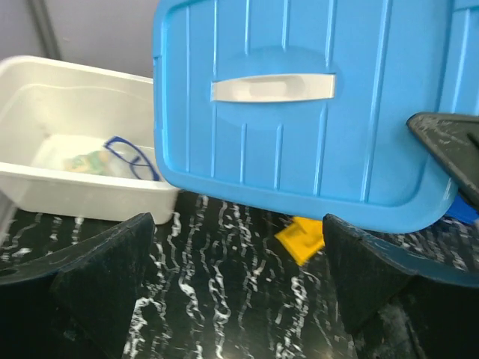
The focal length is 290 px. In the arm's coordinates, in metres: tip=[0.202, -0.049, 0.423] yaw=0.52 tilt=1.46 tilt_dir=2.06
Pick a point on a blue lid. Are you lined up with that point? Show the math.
Blue lid: at (287, 99)
Spot straight below the gripper: (180, 326)
Gap right in the image ≈ 0.053 m
Gap up in the image ≈ 0.146 m
Image right, in the arm's axes = (cos(yaw), sin(yaw)) = (cos(0.52), sin(0.52)) = (0.868, 0.497)
Image up, in the arm's axes = (-sin(yaw), cos(yaw)) = (-0.497, 0.868)
Move = gap right × image right + gap up × image up = 0.053 × (0.868, 0.497) + 0.146 × (-0.497, 0.868) = (-0.027, 0.153) m
New position = tip + move = (0.202, -0.049) + (-0.027, 0.153) = (0.175, 0.104) m
Length of the move = √((-0.027)² + 0.153²) = 0.155 m
Lined up (within 0.02 m)? 0.155 ≥ 0.02, so no
